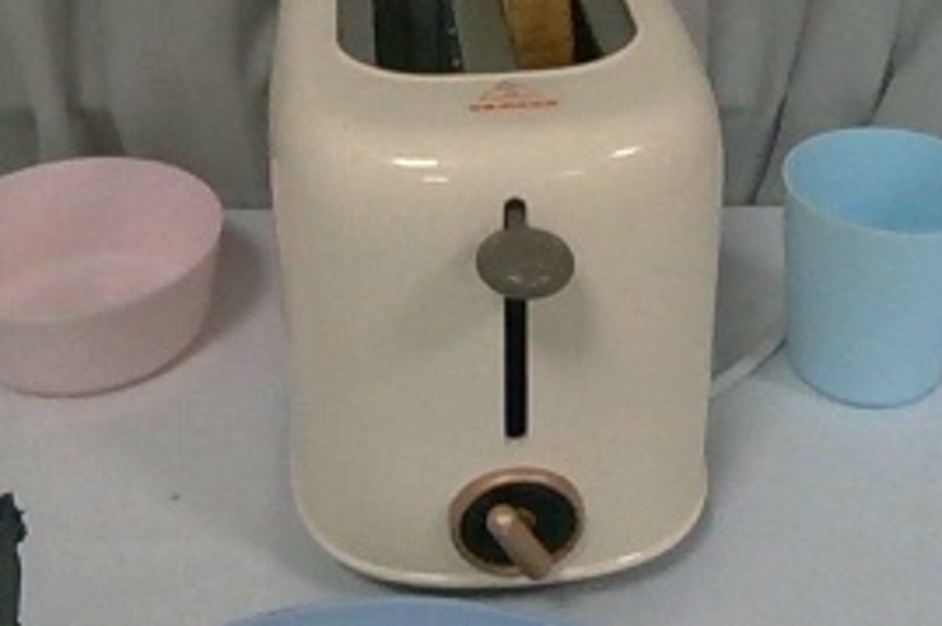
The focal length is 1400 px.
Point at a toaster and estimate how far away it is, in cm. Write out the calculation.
Position in the image: (495, 229)
Endpoints: (278, 237), (716, 237)
Size in pixels = 716 − 278 = 438 px
Actual size ≈ 12.0 cm
Depth = focal length × actual size ÷ size in pixels = 1400 × 12.0 ÷ 438 = 38.4 cm
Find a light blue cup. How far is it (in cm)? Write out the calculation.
Position in the image: (877, 316)
Endpoints: (892, 131), (892, 403)
Size in pixels = 403 − 131 = 272 px
Actual size ≈ 10.0 cm
Depth = focal length × actual size ÷ size in pixels = 1400 × 10.0 ÷ 272 = 51.5 cm
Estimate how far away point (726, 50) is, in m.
0.576
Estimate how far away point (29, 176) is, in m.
0.576
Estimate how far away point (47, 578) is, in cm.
44.5
